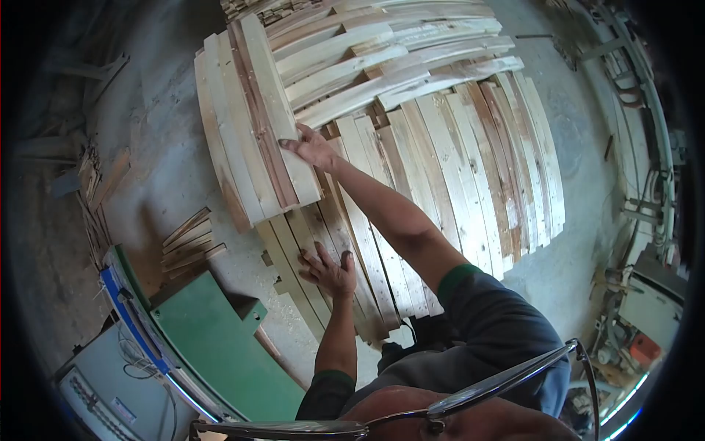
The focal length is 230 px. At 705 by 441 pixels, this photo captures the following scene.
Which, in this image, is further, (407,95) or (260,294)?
(260,294)

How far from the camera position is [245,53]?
0.449 meters

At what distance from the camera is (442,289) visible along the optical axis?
0.890 feet

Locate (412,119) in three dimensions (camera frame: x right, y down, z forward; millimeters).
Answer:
(163, -259, 552)

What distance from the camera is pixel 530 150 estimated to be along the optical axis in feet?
1.812

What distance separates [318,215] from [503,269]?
2.068ft

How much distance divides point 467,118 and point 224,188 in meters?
0.696

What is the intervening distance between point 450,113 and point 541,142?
1.261 ft

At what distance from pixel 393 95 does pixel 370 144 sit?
15.6 centimetres

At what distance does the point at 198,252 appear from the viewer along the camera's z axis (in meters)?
1.327

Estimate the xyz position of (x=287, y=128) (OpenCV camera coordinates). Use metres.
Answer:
(-0.148, -0.202, 0.479)

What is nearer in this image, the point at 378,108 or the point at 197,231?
the point at 378,108

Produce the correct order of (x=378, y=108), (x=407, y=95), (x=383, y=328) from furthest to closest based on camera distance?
(x=383, y=328)
(x=378, y=108)
(x=407, y=95)

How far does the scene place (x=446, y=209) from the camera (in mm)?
586

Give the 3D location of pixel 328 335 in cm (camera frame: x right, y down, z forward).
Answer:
(-5.3, 27.2, 46.0)

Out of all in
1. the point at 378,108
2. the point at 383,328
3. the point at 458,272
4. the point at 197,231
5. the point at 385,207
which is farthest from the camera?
the point at 197,231

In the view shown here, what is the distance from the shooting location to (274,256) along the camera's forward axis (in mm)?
628

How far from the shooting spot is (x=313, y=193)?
19.84 inches

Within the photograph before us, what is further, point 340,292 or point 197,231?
point 197,231

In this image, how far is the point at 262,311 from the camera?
1.318m

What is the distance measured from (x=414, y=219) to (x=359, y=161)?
0.895 feet

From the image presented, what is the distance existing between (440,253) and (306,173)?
0.335 metres

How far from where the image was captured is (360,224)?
1.972 ft
